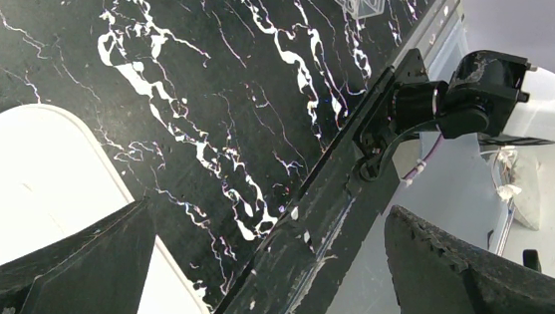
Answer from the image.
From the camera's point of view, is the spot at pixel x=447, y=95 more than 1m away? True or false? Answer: False
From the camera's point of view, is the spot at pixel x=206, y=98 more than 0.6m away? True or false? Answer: False
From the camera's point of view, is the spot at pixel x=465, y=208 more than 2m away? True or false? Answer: False
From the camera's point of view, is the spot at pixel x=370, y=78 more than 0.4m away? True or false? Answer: True
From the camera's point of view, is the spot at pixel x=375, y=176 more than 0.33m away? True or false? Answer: True
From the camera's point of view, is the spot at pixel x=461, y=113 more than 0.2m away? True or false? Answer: True
